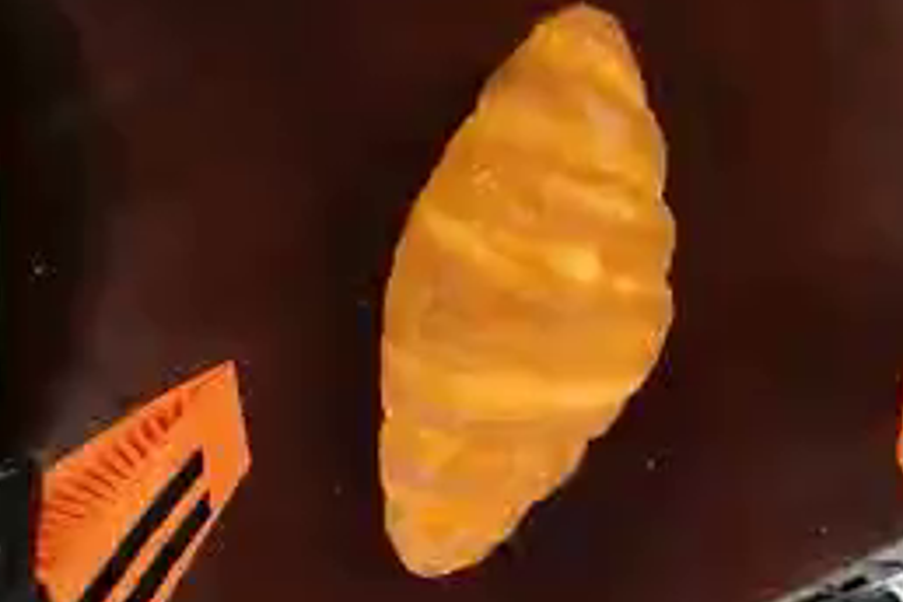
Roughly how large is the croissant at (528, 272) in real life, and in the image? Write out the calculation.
True size ≈ 12.0 cm
Edges: (518, 520), (539, 23)
Apparent size = √((539 - 518)² + (520 - 23)²) = 497 px
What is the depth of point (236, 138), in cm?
22.3
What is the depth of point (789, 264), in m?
0.230
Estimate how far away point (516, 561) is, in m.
0.232
